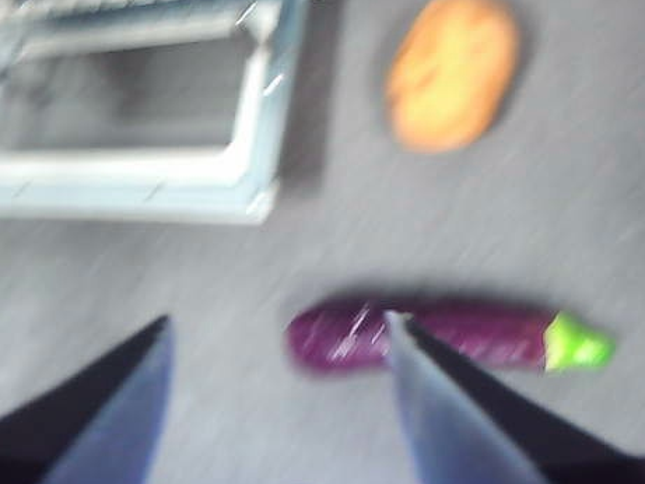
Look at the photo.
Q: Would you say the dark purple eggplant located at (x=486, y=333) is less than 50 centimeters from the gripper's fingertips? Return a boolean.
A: True
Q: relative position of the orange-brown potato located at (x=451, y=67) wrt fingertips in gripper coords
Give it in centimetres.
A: Go 8.8 centimeters to the right, 1.9 centimeters up and 23.4 centimeters forward.
